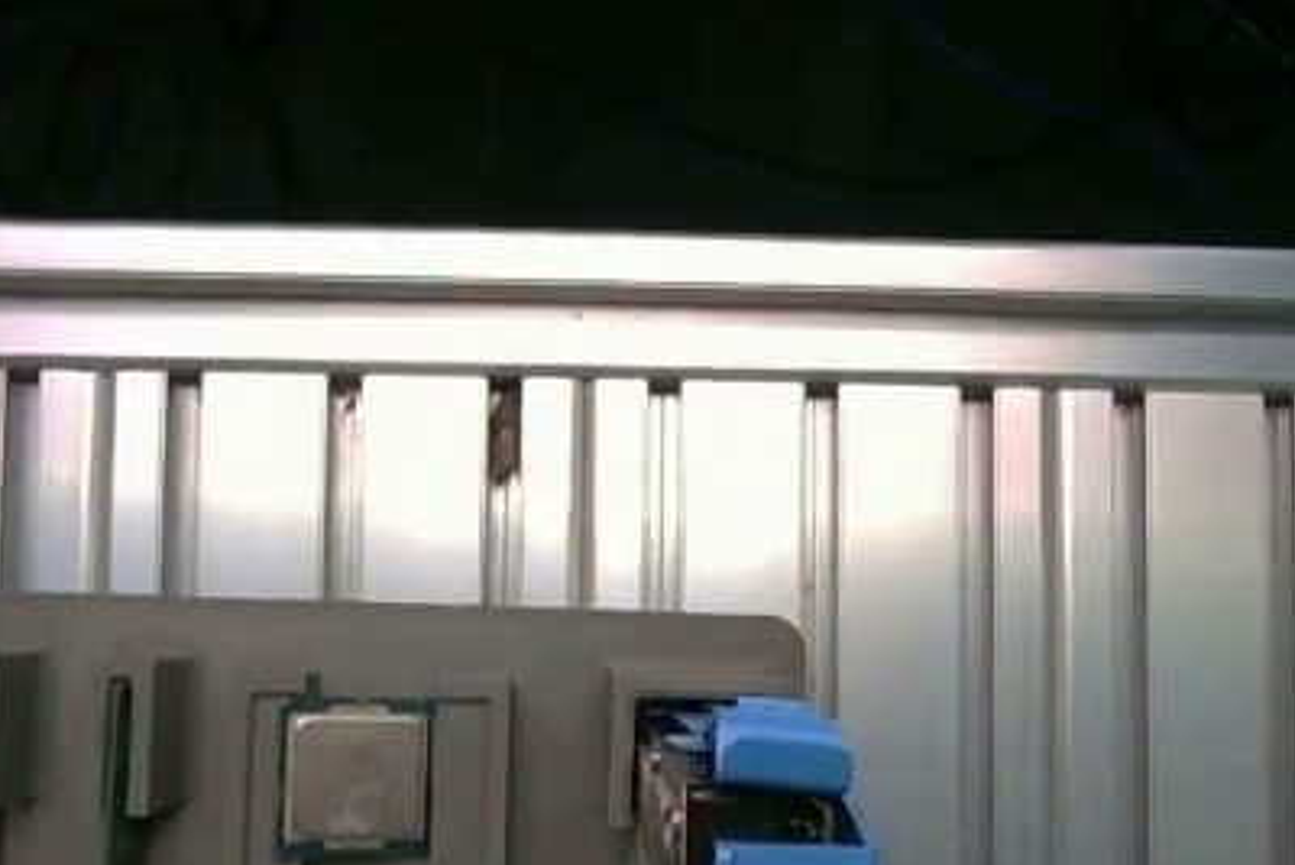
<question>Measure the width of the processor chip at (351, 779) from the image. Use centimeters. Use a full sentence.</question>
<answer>Width-wise, the processor chip at (351, 779) comes in at 3.3 centimeters.</answer>
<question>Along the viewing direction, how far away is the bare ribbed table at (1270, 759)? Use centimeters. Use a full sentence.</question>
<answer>The camera is separated from the bare ribbed table at (1270, 759) by 32.6 centimeters.</answer>
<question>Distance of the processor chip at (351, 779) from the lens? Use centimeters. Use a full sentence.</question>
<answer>The range from the camera to the processor chip at (351, 779) is 29.8 centimeters.</answer>
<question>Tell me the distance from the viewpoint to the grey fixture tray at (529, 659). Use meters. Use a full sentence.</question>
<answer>In camera coordinates, the grey fixture tray at (529, 659) has a depth of 0.310 meters.</answer>
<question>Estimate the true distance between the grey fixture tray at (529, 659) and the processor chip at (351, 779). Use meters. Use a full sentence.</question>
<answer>The Euclidean distance from the grey fixture tray at (529, 659) to the processor chip at (351, 779) measures 0.050 meters.</answer>
